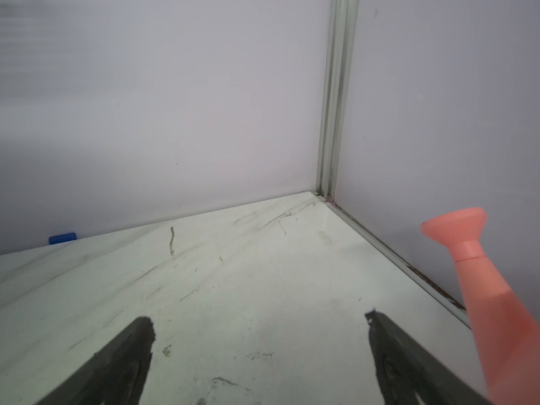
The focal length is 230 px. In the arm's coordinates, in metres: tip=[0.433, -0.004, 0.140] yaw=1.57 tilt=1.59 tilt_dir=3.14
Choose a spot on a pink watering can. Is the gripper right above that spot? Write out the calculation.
Pink watering can: pixel (525, 365)
Where the gripper would land: below the picture
Offset right in the picture ~ 0.138 m
Offset up in the picture ~ 0.006 m
Picture right, in the arm's axes = (cos(yaw), sin(yaw)) = (cos(1.57), sin(1.57)) = (0.001, 1.000)
Picture up, in the arm's axes = (-sin(yaw), cos(yaw)) = (-1.000, 0.001)
Move = offset right * picture right + offset up * picture up = 0.138 * (0.001, 1.000) + 0.006 * (-1.000, 0.001) = (-0.006, 0.138) m
New position = tip + move = (0.433, -0.004) + (-0.006, 0.138) = (0.427, 0.134) m
Distance to move = sqrt((-0.006)**2 + 0.138**2) = 0.138 m
Lined up (within 0.02 m)? 0.138 >= 0.02, so no
